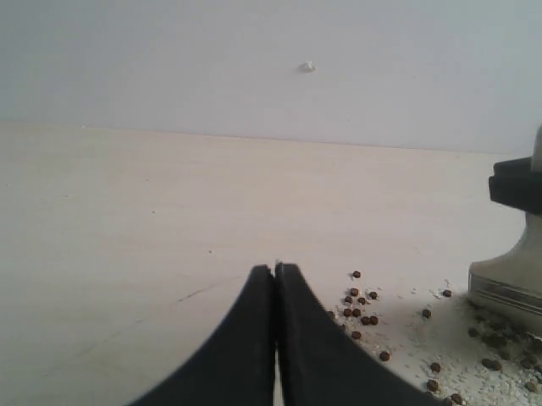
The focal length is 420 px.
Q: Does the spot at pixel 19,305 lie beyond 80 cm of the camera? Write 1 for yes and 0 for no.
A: 0
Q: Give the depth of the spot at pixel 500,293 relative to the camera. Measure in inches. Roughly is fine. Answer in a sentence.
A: Along the camera's viewing axis, the spot at pixel 500,293 is 14 in out.
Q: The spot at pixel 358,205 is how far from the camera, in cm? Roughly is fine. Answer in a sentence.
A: The depth of the spot at pixel 358,205 is 55 cm.
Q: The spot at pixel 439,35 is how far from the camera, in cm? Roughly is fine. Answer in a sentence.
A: Relative to the camera, the spot at pixel 439,35 sits at a depth of 63 cm.
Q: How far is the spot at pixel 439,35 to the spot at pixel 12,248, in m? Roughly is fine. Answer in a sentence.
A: The Euclidean distance from the spot at pixel 439,35 to the spot at pixel 12,248 measures 0.62 m.
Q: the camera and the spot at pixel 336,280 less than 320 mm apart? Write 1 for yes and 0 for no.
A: 0
